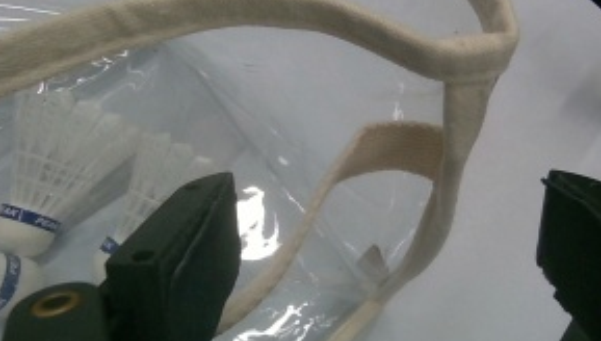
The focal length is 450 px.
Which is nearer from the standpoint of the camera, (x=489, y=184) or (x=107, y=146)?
(x=107, y=146)

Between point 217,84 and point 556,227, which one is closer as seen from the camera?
point 556,227

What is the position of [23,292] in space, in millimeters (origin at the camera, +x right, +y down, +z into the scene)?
(-128, 57, 222)

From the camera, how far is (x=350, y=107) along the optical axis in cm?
35.2

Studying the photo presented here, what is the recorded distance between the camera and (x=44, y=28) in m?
0.087

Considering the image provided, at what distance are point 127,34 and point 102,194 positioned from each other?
18.5 cm

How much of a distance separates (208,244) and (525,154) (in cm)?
37.5

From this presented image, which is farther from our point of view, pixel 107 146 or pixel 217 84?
pixel 217 84

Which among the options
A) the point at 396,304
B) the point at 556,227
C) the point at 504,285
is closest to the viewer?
the point at 556,227

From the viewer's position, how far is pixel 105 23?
0.305 feet

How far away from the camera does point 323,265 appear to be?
0.284 meters

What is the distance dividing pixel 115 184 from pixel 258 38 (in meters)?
0.161

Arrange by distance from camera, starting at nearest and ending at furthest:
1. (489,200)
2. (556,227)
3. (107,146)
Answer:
(556,227) < (107,146) < (489,200)

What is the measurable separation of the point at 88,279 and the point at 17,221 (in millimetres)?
44

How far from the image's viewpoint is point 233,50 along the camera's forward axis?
344 mm

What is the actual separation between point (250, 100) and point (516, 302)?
0.241 meters

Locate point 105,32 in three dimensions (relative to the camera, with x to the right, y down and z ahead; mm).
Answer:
(-38, -27, 94)

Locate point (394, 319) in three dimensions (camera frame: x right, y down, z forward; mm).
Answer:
(60, 94, 281)

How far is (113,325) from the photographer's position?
0.066 metres

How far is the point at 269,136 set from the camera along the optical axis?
1.044ft

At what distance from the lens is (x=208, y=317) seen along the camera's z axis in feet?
0.269

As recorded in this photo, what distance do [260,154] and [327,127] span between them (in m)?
0.058

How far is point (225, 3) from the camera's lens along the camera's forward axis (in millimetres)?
98
